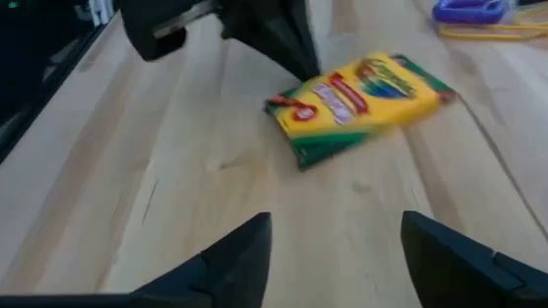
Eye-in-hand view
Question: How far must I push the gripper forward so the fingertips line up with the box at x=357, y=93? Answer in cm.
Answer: Roughly 12.9 centimetres.

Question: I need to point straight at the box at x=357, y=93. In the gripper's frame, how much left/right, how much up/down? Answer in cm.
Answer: It's 1.8 centimetres right and 3.1 centimetres up in the gripper's frame.

